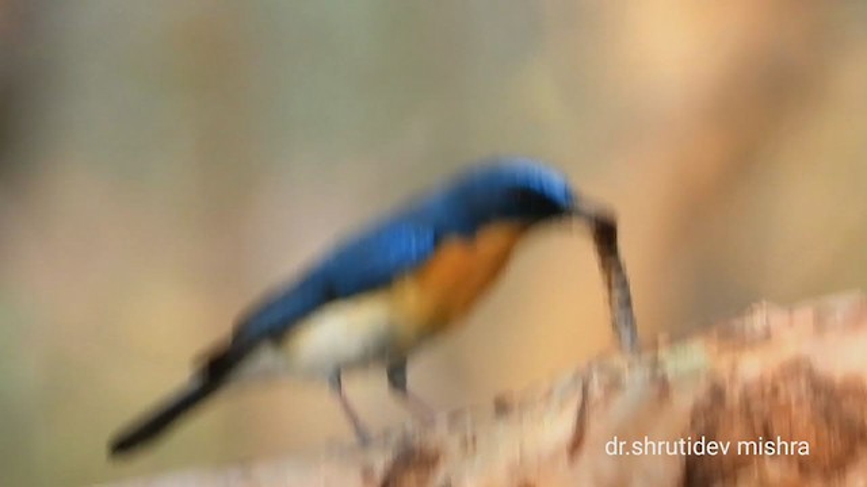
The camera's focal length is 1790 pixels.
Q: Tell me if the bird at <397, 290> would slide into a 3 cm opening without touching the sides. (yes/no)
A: no
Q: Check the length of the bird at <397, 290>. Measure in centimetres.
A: 13.8 cm
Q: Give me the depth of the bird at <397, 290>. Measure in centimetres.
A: 45.8 cm
